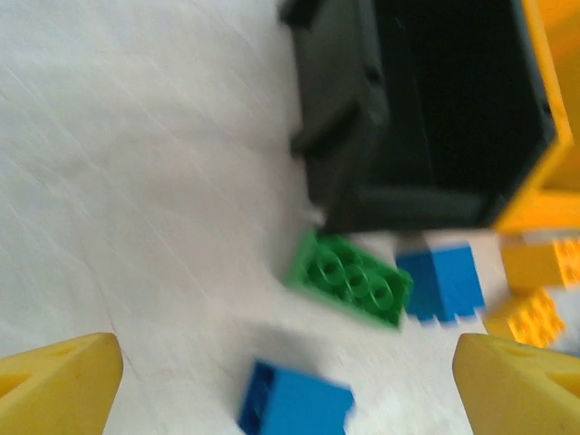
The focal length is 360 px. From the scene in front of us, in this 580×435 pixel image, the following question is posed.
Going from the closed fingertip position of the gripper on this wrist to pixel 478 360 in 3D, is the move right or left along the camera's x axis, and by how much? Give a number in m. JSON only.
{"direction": "right", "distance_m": 0.044}

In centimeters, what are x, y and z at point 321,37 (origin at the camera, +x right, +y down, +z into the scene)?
(2.0, -9.8, 19.2)

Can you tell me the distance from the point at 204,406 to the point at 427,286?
0.438 ft

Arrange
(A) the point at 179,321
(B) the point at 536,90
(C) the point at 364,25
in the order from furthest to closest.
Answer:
(B) the point at 536,90, (A) the point at 179,321, (C) the point at 364,25

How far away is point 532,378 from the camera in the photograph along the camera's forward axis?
66 millimetres

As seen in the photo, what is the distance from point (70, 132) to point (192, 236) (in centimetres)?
7.5

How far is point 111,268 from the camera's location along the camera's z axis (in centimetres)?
16.0

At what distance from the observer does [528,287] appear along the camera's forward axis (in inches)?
9.76

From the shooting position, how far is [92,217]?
0.16 meters

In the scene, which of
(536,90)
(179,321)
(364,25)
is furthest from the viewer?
(536,90)

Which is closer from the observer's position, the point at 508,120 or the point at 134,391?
the point at 134,391

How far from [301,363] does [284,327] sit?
0.02 metres

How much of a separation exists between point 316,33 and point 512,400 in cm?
19.0

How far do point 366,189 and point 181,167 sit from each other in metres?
0.09

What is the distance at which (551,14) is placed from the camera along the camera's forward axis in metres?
0.28

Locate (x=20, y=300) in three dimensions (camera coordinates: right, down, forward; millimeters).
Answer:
(-109, 34, 145)

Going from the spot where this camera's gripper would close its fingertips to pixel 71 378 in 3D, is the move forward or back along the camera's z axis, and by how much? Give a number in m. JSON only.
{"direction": "back", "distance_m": 0.020}

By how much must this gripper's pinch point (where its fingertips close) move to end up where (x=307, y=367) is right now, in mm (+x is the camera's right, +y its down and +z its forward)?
(11, 43, 94)

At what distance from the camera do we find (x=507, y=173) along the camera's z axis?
201 mm

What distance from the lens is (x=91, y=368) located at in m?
0.08

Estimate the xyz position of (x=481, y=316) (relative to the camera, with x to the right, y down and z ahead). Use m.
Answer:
(0.136, 0.068, 0.244)

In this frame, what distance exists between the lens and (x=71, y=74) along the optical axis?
0.564 ft

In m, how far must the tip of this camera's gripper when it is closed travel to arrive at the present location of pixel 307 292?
0.09

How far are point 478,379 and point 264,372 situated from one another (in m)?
0.11

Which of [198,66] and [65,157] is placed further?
[198,66]

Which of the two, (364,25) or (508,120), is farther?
(508,120)

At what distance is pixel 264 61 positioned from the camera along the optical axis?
21.8cm
